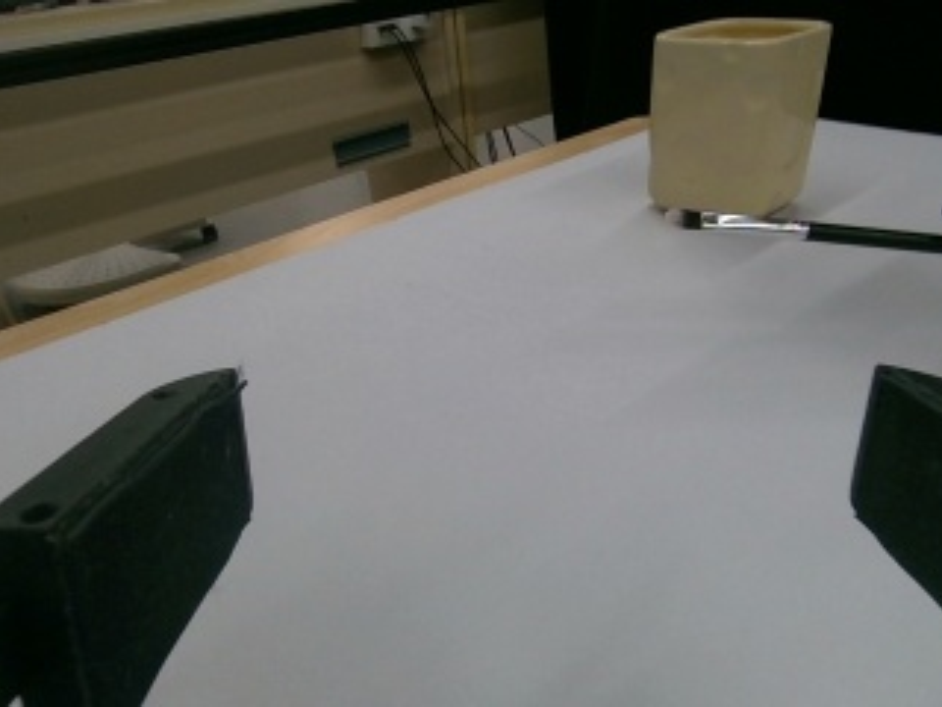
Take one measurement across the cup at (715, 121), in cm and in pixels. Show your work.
Actual size ~ 9.7 cm
Edge pixels: (649, 117), (813, 127)
Size in pixels = sqrt((813 - 649)**2 + (127 - 117)**2) = 164 px
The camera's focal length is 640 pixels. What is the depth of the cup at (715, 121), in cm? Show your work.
Distance = focal length * actual size / size in pixels = 640 * 9.7 / 164 = 37.9 cm
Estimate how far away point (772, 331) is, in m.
0.30
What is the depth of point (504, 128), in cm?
183.3
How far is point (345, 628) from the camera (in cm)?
19.2
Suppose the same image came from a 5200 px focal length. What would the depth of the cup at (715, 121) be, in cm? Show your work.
Distance = focal length * actual size / size in pixels = 5200 * 9.7 / 164 = 307.6 cm
